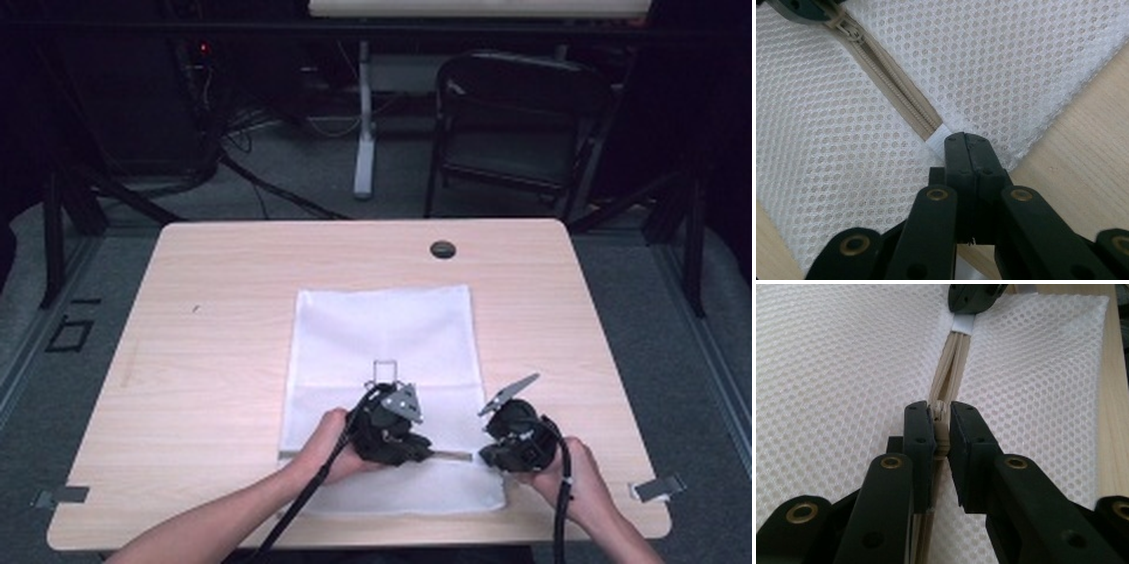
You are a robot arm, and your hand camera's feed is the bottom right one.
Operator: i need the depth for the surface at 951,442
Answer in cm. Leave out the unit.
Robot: 9
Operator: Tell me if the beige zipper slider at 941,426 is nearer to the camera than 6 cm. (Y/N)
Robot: N
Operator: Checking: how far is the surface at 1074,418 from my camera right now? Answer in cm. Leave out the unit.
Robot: 15
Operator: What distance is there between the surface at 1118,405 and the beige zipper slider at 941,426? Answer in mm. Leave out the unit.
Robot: 118
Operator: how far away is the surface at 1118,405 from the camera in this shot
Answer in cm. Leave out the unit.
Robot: 16
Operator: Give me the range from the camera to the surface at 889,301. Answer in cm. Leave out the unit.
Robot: 15
